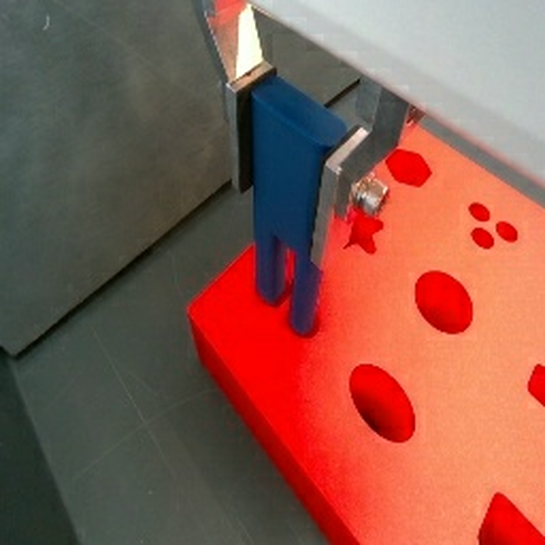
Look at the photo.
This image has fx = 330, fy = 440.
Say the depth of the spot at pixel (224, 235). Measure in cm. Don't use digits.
Twenty-nine centimetres.
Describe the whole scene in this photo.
A metal gripper holds a blue two-pronged piece upright, with its prongs at the surface of a red block. The block has holes of various shapes, including ovals, a star and a hexagon. It rests on a dark grey surface, with a grey panel to the left and a pale surface across the top right.
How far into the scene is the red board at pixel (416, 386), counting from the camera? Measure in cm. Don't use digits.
Eighteen centimetres.
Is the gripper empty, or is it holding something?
The gripper is holding an object between its two fingers.
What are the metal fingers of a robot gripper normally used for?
Grasping and holding objects
